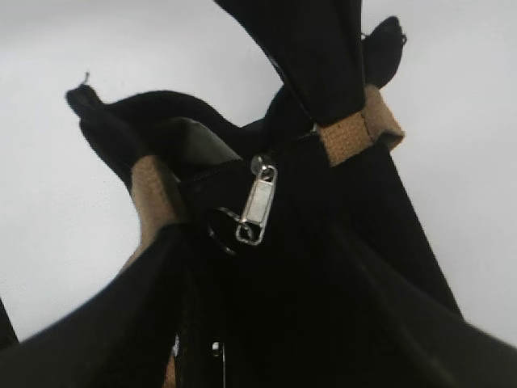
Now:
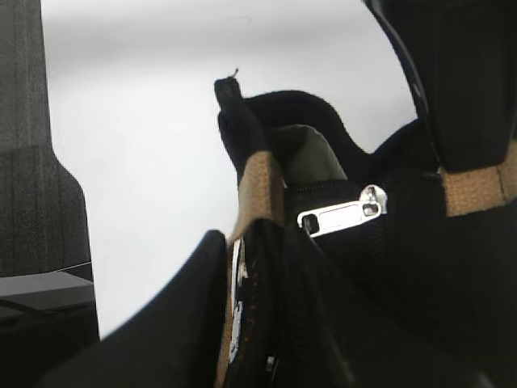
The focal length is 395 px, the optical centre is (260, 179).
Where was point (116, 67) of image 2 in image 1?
out of view
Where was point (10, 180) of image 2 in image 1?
out of view
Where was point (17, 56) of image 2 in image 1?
out of view
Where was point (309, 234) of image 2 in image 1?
moved
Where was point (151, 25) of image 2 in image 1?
out of view
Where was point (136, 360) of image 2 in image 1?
on the gripper
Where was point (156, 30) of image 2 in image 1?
out of view
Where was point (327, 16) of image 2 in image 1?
out of view
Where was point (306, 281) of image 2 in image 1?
on the gripper
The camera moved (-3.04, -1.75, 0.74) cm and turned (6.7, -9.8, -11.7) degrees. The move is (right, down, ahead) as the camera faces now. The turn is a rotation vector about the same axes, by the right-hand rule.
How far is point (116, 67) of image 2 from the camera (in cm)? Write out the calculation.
In image 1: out of view, so can't triangulate
Depth by eye ≈ 40.2 cm
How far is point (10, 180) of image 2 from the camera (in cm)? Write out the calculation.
In image 1: out of view, so can't triangulate
Depth by eye ≈ 138.1 cm
